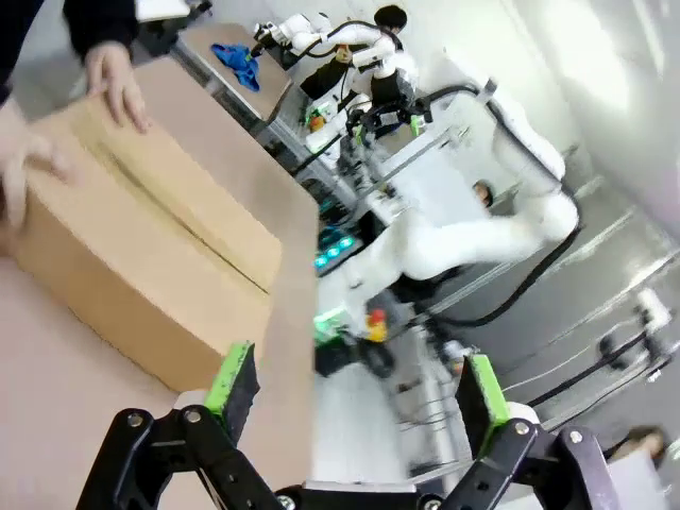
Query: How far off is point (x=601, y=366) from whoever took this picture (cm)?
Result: ~121.6 cm
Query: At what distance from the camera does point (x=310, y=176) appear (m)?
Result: ~1.840 m
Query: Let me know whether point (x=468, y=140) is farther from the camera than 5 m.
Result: no
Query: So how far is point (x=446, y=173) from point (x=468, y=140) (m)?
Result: ~1.119 m
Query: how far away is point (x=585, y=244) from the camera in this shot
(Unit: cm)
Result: ~272.5 cm
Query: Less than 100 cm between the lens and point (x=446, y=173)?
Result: no
